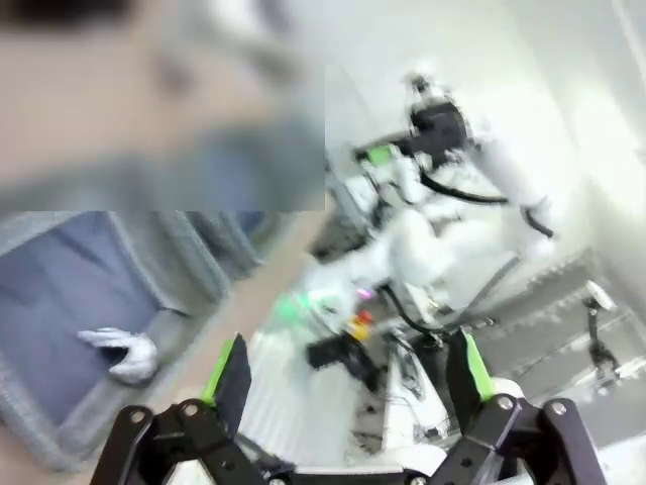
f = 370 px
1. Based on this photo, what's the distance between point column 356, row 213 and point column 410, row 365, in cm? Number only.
103
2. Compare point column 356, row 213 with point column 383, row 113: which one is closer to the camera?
point column 356, row 213
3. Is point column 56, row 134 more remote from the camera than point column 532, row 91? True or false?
False
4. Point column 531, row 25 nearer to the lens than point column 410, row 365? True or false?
False
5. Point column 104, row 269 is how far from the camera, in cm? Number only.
36
